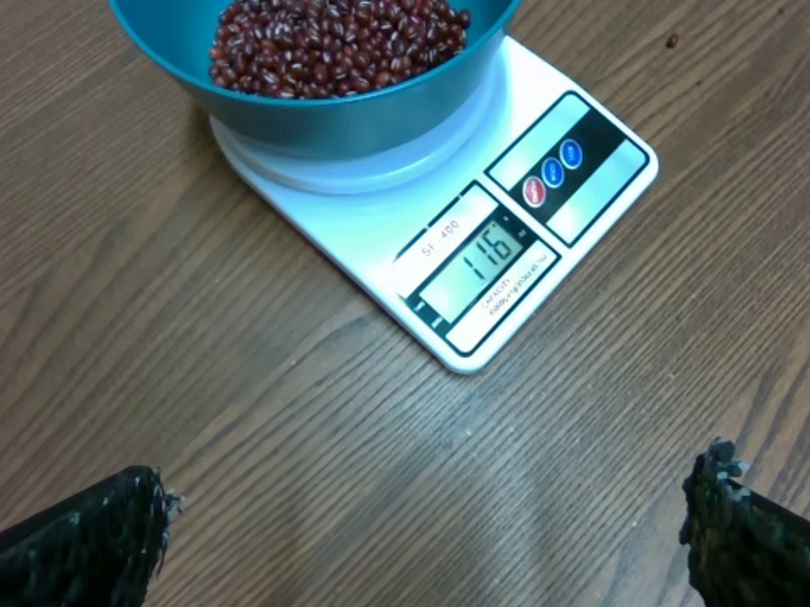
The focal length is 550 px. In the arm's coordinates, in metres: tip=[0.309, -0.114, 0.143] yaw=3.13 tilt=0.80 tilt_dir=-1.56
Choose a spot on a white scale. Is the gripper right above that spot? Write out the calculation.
White scale: pixel (458, 220)
Where the gripper would land: (438, 499)
Error right in the image ≈ 0.009 m
Error up in the image ≈ 0.124 m
Image right, in the arm's axes = (cos(yaw), sin(yaw)) = (cos(3.13), sin(3.13)) = (-1.000, 0.012)
Image up, in the arm's axes = (-sin(yaw), cos(yaw)) = (-0.012, -1.000)
Move = error right × image right + error up × image up = 0.009 × (-1.000, 0.012) + 0.124 × (-0.012, -1.000) = (-0.010, -0.124) m
Goal = tip + move = (0.309, -0.114) + (-0.010, -0.124) = (0.299, -0.238) m
Length of the move = √((-0.010)² + (-0.124)²) = 0.124 m
Lined up (within 0.02 m)? 0.124 ≥ 0.02, so no
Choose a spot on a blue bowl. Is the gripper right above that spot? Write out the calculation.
Blue bowl: pixel (346, 127)
Where the gripper would land: (438, 499)
Error right in the image ≈ -0.033 m
Error up in the image ≈ 0.128 m
Image right, in the arm's axes = (cos(yaw), sin(yaw)) = (cos(3.13), sin(3.13)) = (-1.000, 0.012)
Image up, in the arm's axes = (-sin(yaw), cos(yaw)) = (-0.012, -1.000)
Move = error right × image right + error up × image up = -0.033 × (-1.000, 0.012) + 0.128 × (-0.012, -1.000) = (0.031, -0.128) m
Goal = tip + move = (0.309, -0.114) + (0.031, -0.128) = (0.340, -0.242) m
Length of the move = √(0.031² + (-0.128)²) = 0.132 m
Lined up (within 0.02 m)? 0.132 ≥ 0.02, so no
